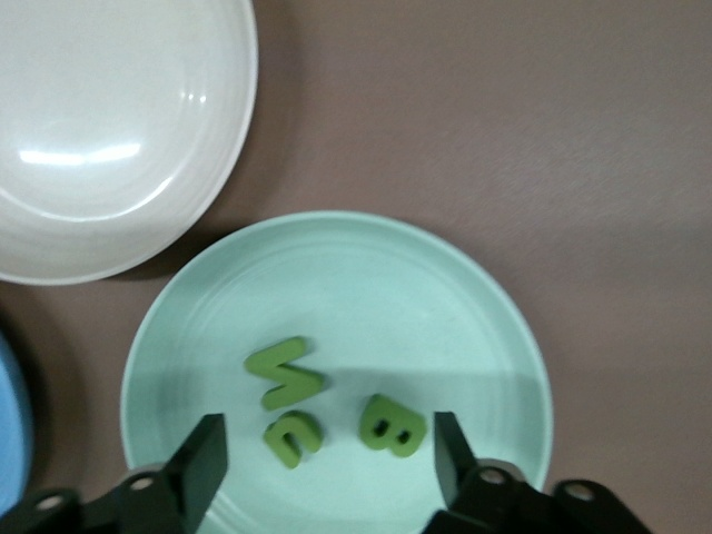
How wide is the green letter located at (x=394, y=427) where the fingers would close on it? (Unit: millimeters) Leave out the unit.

31

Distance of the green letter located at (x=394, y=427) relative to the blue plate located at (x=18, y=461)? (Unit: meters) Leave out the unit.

0.185

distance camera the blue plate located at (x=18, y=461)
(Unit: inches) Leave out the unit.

8.2

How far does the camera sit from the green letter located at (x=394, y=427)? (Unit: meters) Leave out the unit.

0.206

